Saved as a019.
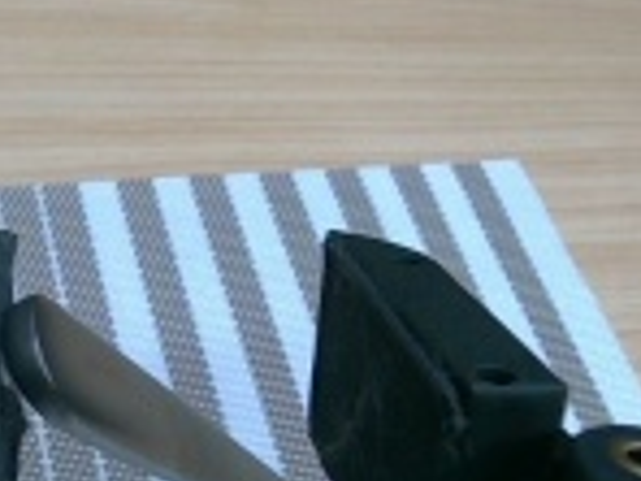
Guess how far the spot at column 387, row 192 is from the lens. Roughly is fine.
~31 cm
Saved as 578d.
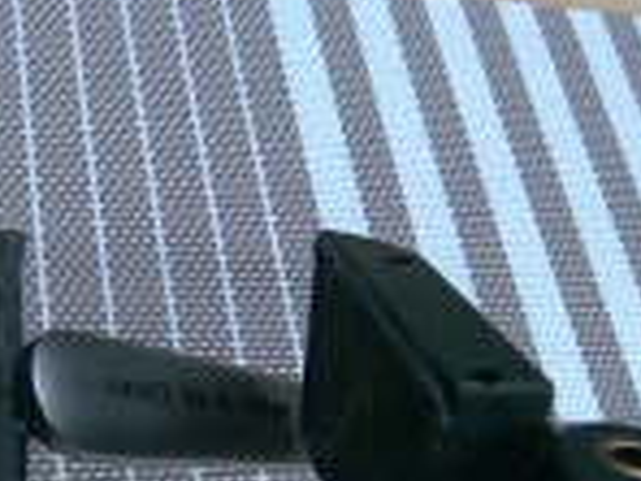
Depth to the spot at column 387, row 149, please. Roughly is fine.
~23 cm
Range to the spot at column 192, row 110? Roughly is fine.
~21 cm
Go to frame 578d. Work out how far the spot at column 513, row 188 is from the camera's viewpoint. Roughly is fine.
~24 cm
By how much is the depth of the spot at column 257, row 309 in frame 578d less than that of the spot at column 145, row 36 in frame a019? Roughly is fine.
12 cm
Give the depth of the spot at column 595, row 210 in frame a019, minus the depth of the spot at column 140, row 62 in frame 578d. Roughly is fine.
12 cm
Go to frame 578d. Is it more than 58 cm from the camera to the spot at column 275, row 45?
nope
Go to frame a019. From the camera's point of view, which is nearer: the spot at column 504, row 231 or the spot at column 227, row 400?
the spot at column 227, row 400
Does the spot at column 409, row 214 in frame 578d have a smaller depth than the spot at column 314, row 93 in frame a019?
yep
